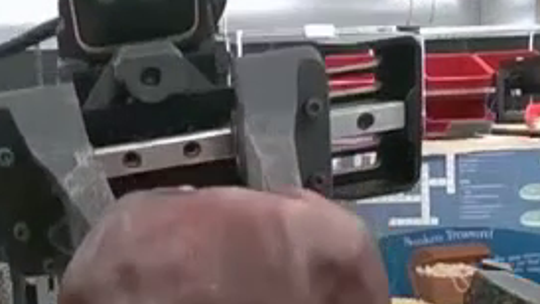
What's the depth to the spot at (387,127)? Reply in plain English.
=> The distance between the camera and the spot at (387,127) comes out to 23.0 cm.
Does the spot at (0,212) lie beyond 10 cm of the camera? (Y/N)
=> Y
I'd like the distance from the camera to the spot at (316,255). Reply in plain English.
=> By my estimate, the spot at (316,255) is 10.9 cm from the camera.
